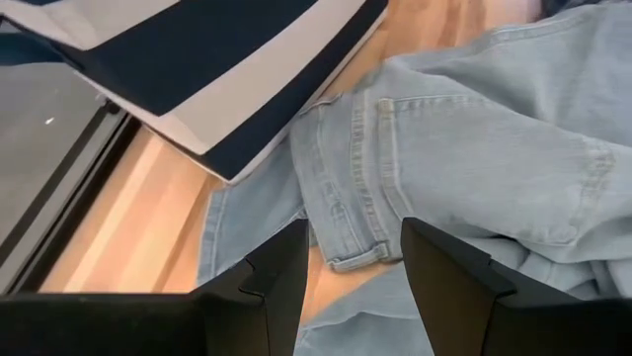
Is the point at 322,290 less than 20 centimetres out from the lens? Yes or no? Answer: no
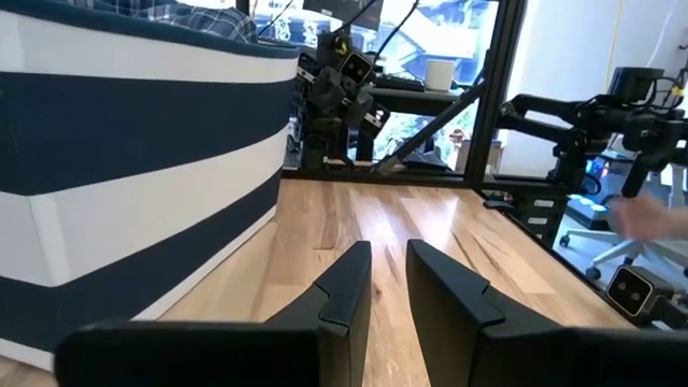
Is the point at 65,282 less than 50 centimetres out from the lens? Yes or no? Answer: yes
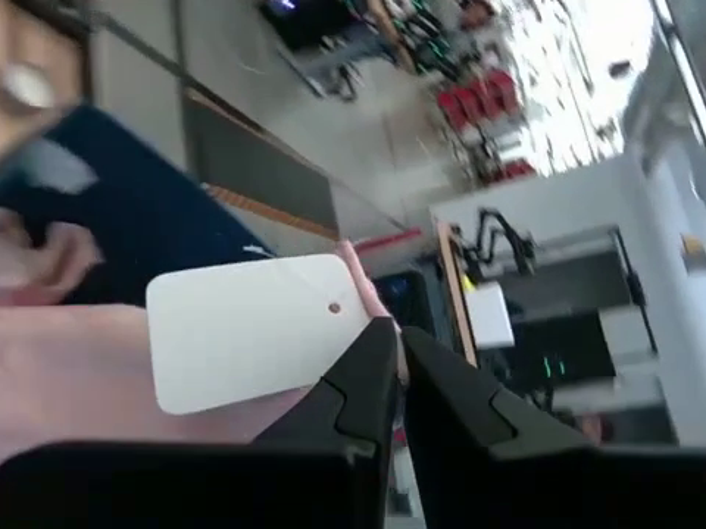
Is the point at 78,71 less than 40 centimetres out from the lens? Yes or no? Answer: no
